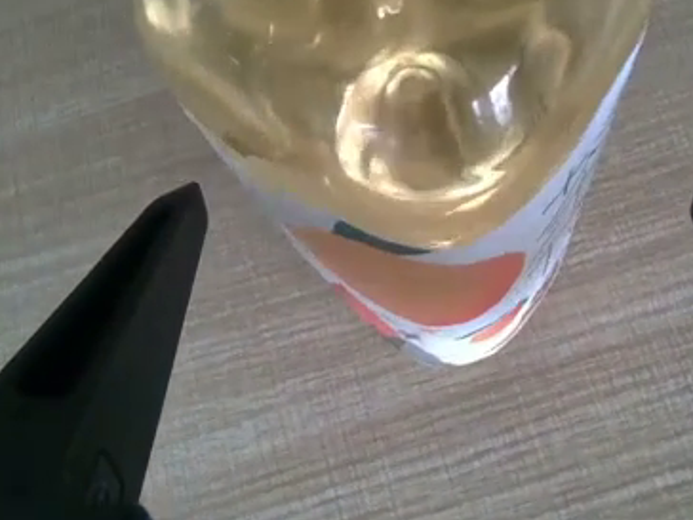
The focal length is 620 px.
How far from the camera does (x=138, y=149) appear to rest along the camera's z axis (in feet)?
0.795

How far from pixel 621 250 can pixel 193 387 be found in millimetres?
150

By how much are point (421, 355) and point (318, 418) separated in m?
0.039

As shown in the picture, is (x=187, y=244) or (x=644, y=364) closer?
(x=187, y=244)

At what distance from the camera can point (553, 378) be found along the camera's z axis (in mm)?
195

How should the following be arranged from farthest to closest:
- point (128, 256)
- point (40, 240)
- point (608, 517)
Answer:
point (40, 240) > point (608, 517) > point (128, 256)

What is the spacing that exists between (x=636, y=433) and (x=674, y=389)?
0.73 inches

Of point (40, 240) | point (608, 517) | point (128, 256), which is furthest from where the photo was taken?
point (40, 240)

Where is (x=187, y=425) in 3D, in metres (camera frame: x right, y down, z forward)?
(-0.051, 0.054, 0.211)

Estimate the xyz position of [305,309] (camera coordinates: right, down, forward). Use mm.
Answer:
(-13, 17, 214)

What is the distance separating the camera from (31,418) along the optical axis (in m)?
0.076

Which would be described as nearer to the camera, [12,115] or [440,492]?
[440,492]

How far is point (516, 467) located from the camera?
190 mm

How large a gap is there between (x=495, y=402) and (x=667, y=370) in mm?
55

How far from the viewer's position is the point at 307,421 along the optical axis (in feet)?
0.671

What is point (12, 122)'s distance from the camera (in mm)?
256

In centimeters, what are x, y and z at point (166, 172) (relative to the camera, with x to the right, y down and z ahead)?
(-6.7, -3.3, 23.7)

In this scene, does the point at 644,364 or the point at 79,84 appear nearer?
the point at 644,364

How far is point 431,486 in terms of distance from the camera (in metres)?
0.193

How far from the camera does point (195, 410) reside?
212mm

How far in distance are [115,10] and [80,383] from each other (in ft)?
0.746

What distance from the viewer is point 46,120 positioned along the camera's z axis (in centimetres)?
25.3

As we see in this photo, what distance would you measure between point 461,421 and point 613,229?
0.269 feet
